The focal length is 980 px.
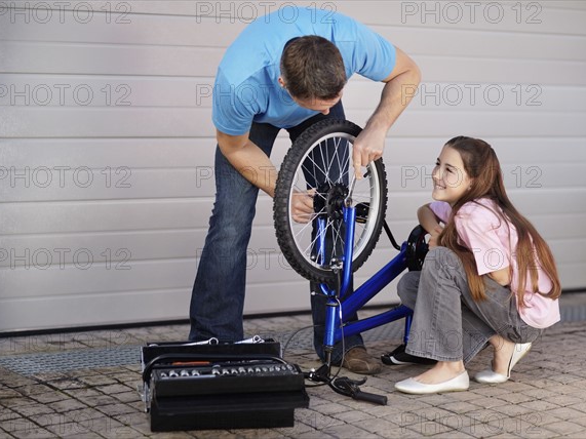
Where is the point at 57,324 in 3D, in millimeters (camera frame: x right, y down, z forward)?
(-1292, 578, 5415)

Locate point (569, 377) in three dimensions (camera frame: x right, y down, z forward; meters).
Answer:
(1.26, 0.72, 4.49)

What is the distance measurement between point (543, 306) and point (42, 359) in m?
2.41

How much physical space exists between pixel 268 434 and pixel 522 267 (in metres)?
1.32

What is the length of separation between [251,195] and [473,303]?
107 centimetres

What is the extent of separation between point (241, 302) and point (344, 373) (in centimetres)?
58

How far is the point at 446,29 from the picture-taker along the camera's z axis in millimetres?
6157

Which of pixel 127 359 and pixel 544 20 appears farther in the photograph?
pixel 544 20

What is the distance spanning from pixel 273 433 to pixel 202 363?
0.38 metres

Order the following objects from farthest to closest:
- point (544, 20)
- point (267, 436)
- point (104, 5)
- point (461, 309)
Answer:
1. point (544, 20)
2. point (104, 5)
3. point (461, 309)
4. point (267, 436)

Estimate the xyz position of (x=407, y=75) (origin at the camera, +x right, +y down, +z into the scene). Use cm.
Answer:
(50, -63, 427)

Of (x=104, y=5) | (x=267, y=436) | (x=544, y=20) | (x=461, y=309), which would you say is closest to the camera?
(x=267, y=436)

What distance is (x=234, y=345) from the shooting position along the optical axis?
3.90 m

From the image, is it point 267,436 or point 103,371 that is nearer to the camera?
point 267,436

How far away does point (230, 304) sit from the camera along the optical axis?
4372 mm

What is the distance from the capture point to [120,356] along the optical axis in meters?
4.89

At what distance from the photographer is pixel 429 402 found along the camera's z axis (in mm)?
4057

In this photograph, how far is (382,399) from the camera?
3977 mm

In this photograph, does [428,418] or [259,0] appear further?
[259,0]

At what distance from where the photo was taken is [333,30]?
3.98 metres

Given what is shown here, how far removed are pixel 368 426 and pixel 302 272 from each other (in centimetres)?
71

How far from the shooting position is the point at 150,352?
12.8ft

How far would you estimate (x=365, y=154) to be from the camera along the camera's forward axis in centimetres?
404
